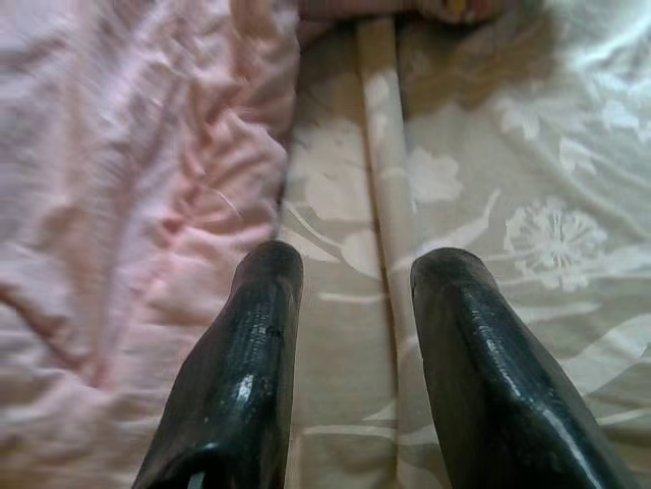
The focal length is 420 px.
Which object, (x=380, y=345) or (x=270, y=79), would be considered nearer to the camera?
(x=380, y=345)

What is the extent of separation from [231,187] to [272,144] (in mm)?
35

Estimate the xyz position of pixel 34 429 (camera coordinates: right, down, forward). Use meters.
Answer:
(-0.117, 0.074, 0.163)

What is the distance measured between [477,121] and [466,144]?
0.022 meters

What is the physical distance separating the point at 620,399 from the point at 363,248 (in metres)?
0.152

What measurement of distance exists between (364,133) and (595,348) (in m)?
0.177

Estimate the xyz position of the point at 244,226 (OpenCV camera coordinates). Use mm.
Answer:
(-45, -9, 223)

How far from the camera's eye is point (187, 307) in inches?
7.89

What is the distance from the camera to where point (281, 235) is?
233 mm

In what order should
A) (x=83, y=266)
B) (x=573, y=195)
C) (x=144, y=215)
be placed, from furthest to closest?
(x=573, y=195) > (x=144, y=215) > (x=83, y=266)

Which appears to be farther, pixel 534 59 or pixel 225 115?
pixel 534 59

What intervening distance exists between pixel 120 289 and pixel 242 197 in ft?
0.252

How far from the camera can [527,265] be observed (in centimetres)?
23.5

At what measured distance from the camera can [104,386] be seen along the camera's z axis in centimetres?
17.6

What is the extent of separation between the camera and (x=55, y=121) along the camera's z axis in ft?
0.656

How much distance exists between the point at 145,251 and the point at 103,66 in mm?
104

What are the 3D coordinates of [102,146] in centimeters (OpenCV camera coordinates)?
(-11.4, -4.9, 20.7)

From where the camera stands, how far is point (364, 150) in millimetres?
255

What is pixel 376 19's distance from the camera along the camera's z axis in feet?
0.977

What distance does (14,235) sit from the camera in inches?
6.94

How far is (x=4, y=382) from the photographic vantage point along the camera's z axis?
16.1 cm

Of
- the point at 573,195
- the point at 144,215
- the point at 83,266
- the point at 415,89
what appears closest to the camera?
the point at 83,266

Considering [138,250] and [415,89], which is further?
[415,89]
